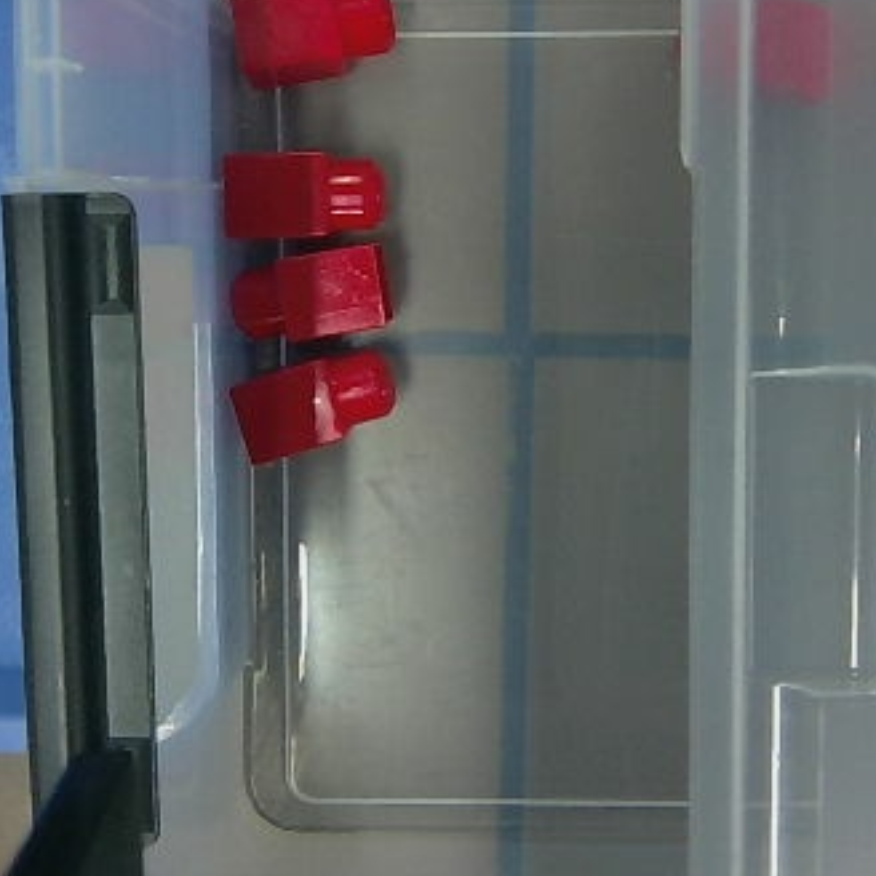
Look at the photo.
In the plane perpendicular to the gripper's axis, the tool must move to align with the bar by 5.3cm left and 7.5cm up.
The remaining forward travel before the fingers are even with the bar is 29.2cm.
